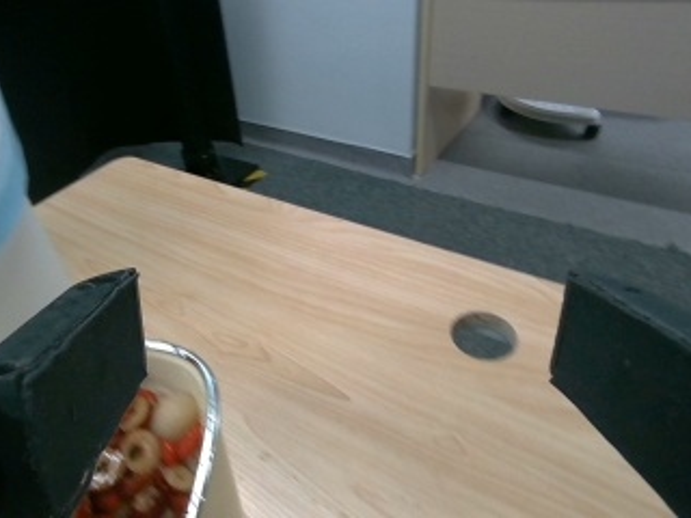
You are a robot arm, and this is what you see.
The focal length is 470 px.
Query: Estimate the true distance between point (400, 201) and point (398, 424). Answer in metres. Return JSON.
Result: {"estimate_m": 1.306}
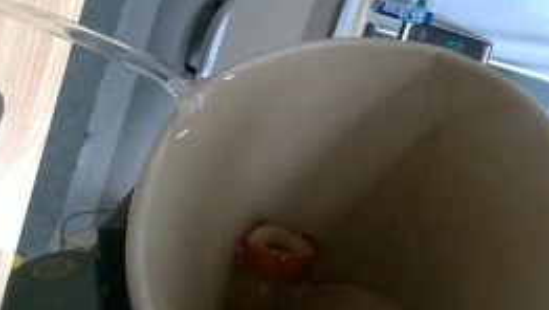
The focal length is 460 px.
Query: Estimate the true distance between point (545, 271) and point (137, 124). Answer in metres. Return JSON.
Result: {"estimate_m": 1.852}
